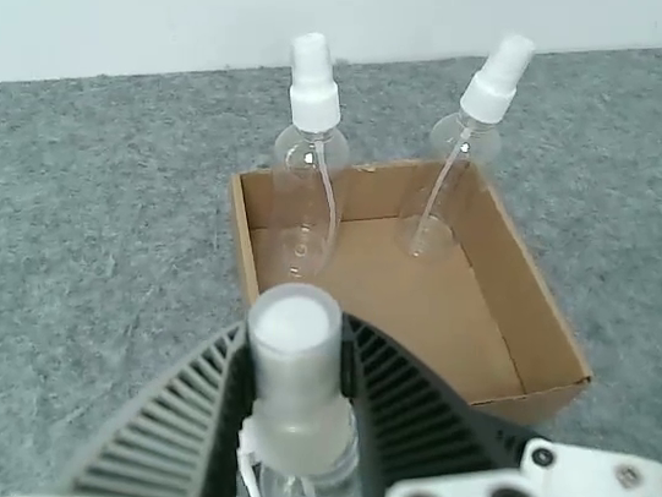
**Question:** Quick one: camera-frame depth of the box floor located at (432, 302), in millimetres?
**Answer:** 340 mm

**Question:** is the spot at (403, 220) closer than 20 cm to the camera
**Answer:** no

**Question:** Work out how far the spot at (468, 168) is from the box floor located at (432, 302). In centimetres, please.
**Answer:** 8.4 cm

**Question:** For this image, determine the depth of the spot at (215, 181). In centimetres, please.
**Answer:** 38.1 cm

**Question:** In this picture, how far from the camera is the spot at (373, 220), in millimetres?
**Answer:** 374 mm

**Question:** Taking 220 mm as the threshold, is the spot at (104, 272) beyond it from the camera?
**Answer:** yes

